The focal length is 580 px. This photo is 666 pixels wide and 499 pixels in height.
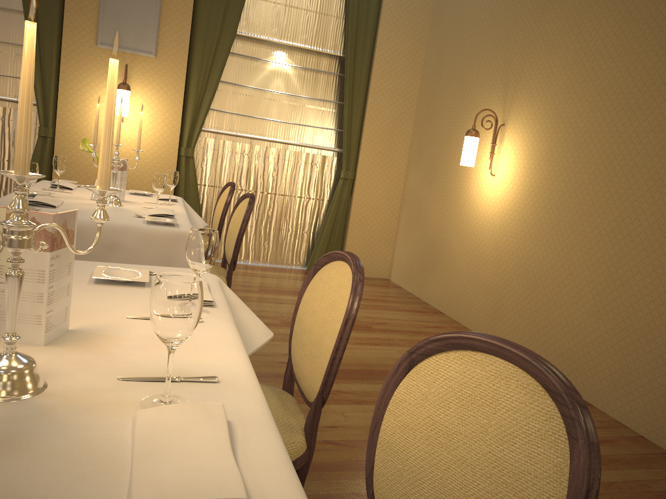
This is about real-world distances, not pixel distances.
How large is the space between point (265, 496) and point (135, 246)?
232 cm

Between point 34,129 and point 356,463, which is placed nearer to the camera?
point 356,463

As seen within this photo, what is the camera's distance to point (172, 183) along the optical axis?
12.9 feet

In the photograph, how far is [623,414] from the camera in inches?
128

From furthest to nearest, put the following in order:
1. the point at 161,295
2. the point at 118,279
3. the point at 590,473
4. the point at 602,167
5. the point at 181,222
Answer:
the point at 602,167 → the point at 181,222 → the point at 118,279 → the point at 161,295 → the point at 590,473

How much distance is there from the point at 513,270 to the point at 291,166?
9.02ft

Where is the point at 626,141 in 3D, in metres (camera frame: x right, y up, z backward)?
(1.73, 0.64, -3.41)

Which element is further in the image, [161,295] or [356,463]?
[356,463]

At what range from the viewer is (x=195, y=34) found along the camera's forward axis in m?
5.46

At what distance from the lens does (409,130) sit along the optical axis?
623 cm

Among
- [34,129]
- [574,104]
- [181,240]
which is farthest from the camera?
[34,129]

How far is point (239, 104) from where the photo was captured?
19.3ft

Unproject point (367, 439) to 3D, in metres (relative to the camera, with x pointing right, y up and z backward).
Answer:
(0.15, -0.86, -2.61)

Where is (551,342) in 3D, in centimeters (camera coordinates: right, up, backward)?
(146, -62, -386)

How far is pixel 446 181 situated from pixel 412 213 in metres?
0.73

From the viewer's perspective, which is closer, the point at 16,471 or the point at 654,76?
the point at 16,471

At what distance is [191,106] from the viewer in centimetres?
555

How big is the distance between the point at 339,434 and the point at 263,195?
3.81m

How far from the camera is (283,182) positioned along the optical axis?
612cm

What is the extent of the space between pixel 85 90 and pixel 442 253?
359 cm

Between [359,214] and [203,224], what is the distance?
2145mm

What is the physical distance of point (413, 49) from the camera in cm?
607

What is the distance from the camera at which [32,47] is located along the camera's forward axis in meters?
0.89
